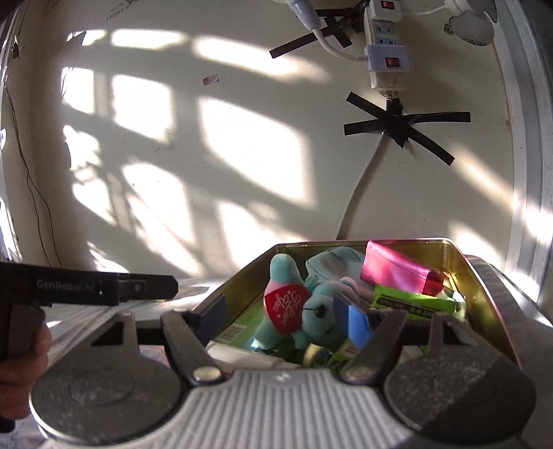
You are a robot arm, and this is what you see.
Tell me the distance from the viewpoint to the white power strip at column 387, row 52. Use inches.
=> Approx. 10.6 inches
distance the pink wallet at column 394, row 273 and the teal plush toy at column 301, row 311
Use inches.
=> Approx. 4.6 inches
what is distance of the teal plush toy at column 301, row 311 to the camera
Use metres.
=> Approx. 0.237 metres
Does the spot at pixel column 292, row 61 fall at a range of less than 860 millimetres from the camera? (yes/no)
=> Yes
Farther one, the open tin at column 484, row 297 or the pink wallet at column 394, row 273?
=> The pink wallet
